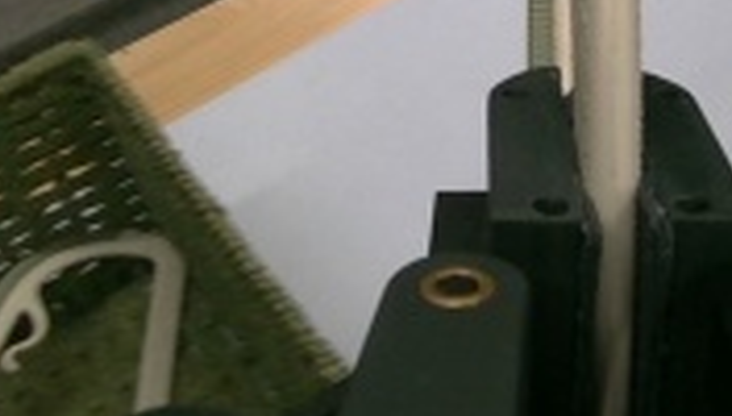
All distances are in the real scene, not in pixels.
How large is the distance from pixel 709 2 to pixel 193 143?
0.983 feet

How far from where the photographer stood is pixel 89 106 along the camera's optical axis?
36.3cm

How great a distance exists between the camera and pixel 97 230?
15.97 inches

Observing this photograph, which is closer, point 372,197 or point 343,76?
point 372,197

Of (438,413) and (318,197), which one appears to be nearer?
(438,413)

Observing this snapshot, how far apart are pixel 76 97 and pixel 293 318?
5.82 inches

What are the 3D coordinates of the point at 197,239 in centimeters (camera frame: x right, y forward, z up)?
(-5.8, 33.2, -1.0)

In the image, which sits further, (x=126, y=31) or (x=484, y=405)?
(x=126, y=31)

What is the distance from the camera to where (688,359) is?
8.0 centimetres

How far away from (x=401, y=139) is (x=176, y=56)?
6.54 inches

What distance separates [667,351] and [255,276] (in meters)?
0.203

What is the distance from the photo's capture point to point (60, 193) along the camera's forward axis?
384 mm

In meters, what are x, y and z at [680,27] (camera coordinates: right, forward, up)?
(0.178, 0.487, 0.102)

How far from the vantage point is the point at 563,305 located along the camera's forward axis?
3.18 inches

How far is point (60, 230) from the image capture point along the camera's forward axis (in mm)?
397

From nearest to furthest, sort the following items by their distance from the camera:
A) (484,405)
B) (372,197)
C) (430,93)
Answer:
(484,405) → (372,197) → (430,93)

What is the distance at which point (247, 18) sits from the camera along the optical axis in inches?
22.23

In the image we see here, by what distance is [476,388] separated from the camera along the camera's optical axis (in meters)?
0.063

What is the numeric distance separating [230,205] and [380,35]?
135 millimetres

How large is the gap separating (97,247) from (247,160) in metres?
0.092

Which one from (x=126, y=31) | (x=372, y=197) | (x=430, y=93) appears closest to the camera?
(x=372, y=197)

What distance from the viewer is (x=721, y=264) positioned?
7.8 centimetres

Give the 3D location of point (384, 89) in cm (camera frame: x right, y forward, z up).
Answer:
(1.1, 48.4, 6.4)
